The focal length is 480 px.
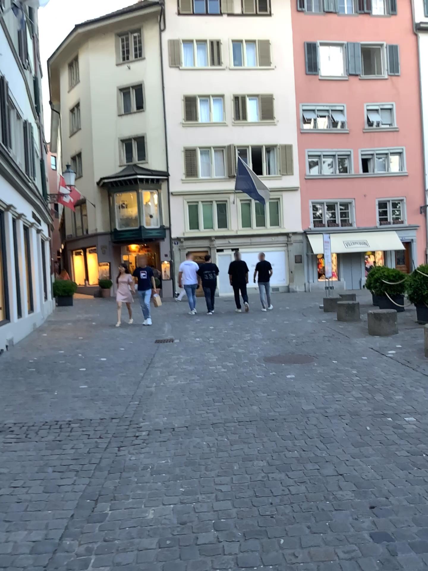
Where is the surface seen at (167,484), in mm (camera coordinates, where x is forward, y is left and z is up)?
(2871, 277, -1235)

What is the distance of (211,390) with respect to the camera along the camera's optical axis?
4.91 metres

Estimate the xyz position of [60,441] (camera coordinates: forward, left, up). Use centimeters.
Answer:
(370, 119, -126)

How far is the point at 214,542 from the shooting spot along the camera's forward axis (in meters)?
2.24

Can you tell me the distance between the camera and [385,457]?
3062mm

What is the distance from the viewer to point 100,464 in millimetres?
3240

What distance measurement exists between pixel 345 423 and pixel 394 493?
1.12 meters

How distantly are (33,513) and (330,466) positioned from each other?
176 centimetres

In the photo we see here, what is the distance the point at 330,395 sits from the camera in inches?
176

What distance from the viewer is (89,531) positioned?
7.95ft

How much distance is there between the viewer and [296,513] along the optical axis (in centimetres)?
244

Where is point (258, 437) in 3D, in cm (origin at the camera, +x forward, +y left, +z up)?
(354, -34, -118)

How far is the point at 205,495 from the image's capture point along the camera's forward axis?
269cm

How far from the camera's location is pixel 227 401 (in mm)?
4500
